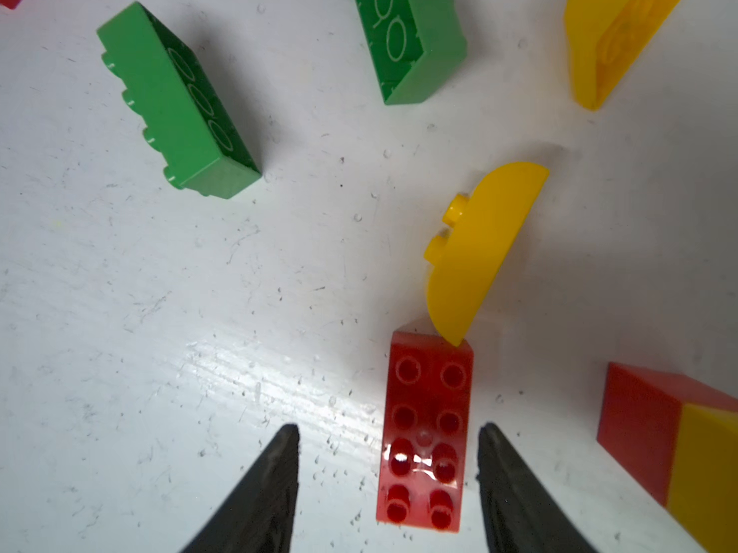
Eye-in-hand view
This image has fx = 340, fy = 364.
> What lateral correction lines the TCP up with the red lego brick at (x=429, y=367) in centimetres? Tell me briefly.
1.3 centimeters right, more or less.
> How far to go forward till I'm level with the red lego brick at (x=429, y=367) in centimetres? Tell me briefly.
That'd be 2.5 centimeters.
